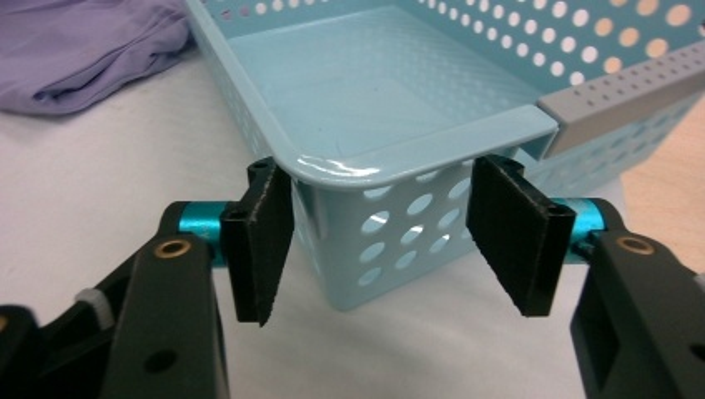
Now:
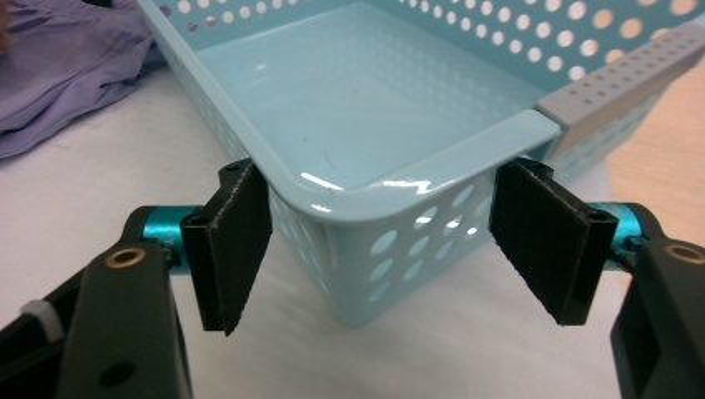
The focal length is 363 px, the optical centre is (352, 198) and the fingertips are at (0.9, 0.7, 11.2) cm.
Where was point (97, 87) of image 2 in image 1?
[147, 55]
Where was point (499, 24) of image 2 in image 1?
[508, 27]
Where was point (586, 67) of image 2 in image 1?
[586, 73]
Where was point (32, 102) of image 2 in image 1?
[90, 65]
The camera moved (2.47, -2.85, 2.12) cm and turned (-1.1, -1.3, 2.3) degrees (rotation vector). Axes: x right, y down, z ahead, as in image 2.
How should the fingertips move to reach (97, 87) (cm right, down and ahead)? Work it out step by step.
In image 1: (147, 55)
Lens distortion: small
Corrected for the turn = (147, 55) rotated by (1.1, 1.3, -2.3) degrees = (151, 57)
Parallax in x = 151 - 97 = 54 px
Pixels from centre = 151 - 352 = -201 px
Depth = (focal length · move right - pixels from centre · move ahead) / parallax = (363 · 2.47 - (-201) · 2.12) / 54 = (896.61 - (-426.12)) / 54 = 1322.73 / 54 = 24.5 cm
Right of the camera ≈ -17.4 cm
Down from the camera ≈ -7.6 cm
From the fingertips = (right, down, depth) - fingertips = (-17.4, -7.6, 24.5) - (0.9, 0.7, 11.2) = (-18.3, -8.3, 13.3) cm
Would closing now pinch that exact spot? no
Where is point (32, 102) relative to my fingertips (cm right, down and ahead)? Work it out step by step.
In image 1: (90, 65)
Lens distortion: small
Corrected for the turn = (90, 65) rotated by (1.1, 1.3, -2.3) degrees = (95, 70)
Parallax in x = 95 - 32 = 63 px
Pixels from centre = 95 - 352 = -257 px
Depth = (focal length · move right - pixels from centre · move ahead) / parallax = (363 · 2.47 - (-257) · 2.12) / 63 = (896.61 - (-544.84)) / 63 = 1441.45 / 63 = 22.9 cm
Right of the camera ≈ -20.4 cm
Down from the camera ≈ -6.2 cm
From the fingertips = (right, down, depth) - fingertips = (-20.4, -6.2, 22.9) - (0.9, 0.7, 11.2) = (-21.3, -6.9, 11.7) cm
Would closing now pinch that exact spot? no
